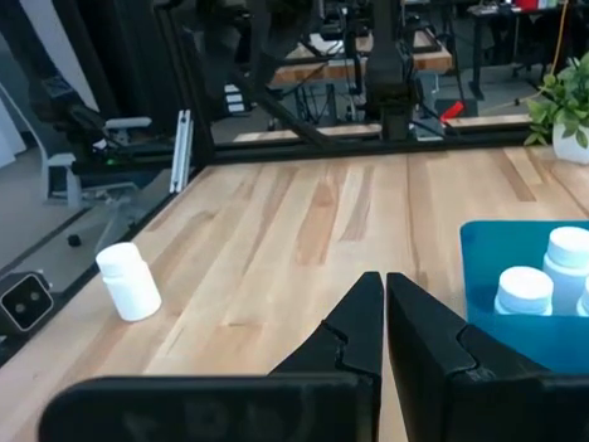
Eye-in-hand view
- Someone sees this photo directly on a screen. Which half, left or right, should they look at to find the part of the teal basket at x=577, y=345?
- Right.
- Which half of the frame is the worse place to drop a tool that must not touch the part of the teal basket at x=577, y=345, left or right?
- Right.
